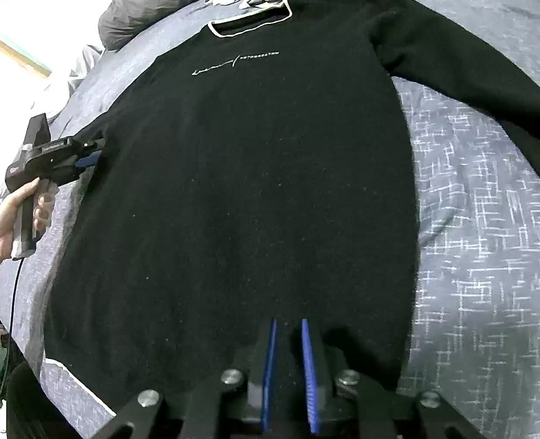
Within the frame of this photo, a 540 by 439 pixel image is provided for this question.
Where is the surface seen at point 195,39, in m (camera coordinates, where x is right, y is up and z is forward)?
(-0.145, 0.345, 0.409)

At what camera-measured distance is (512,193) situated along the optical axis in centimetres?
12.8

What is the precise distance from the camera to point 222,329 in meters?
0.163

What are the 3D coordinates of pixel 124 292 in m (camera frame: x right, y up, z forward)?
(-0.138, -0.064, 0.219)

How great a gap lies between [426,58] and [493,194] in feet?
0.481

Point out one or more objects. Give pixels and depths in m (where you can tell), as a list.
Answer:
- white-edged hem (72,377)
- black long-sleeved sweater (246,185): 0.211 m

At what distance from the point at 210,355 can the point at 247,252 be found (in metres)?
0.075

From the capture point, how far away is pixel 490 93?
5.93 inches

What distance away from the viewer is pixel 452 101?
18.1 centimetres

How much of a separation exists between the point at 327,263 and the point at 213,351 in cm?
9.4

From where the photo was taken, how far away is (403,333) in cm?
12.2

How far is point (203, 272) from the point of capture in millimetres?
191

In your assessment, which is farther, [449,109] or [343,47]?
[343,47]

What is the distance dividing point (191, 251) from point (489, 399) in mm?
227

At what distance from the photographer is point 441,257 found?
0.134 metres

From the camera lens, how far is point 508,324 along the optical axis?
0.310 ft

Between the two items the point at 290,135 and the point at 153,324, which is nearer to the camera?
the point at 153,324

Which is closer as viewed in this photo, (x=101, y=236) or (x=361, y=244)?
(x=361, y=244)
